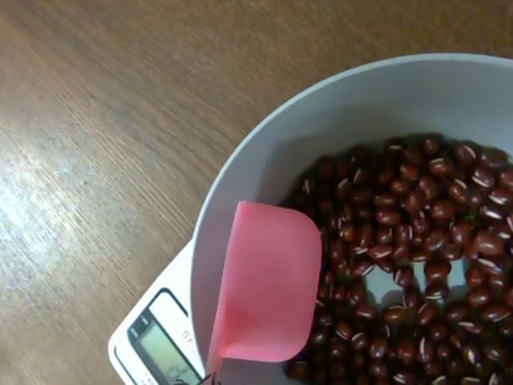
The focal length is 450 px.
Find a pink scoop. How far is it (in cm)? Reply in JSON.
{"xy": [266, 294], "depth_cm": 12.0}
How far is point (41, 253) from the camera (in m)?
0.29
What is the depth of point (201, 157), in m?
0.23
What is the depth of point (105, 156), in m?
0.26
